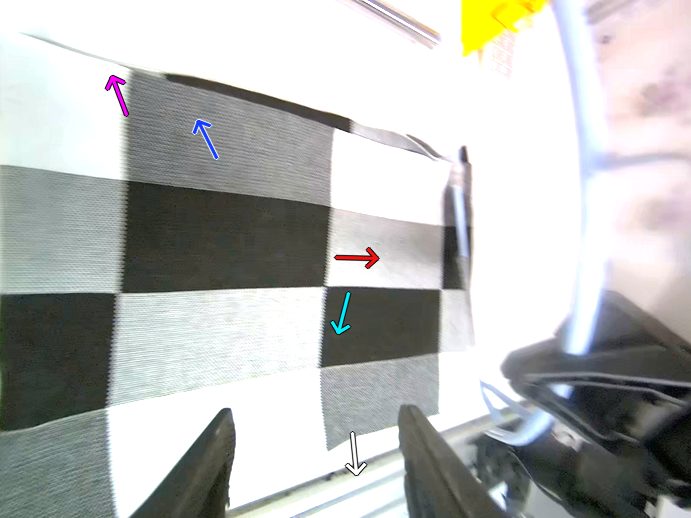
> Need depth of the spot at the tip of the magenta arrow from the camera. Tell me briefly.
18.7 centimeters.
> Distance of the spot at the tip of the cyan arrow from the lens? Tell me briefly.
29.1 centimeters.
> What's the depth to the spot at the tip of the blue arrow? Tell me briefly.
Roughly 21.8 centimeters.
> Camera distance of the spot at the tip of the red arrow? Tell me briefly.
31.8 centimeters or so.
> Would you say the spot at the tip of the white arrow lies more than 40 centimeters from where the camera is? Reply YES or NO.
NO
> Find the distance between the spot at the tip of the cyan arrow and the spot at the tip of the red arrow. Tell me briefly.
It's about 8.4 centimeters.
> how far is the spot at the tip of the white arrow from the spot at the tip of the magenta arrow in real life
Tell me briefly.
That's roughly 39.5 centimeters.
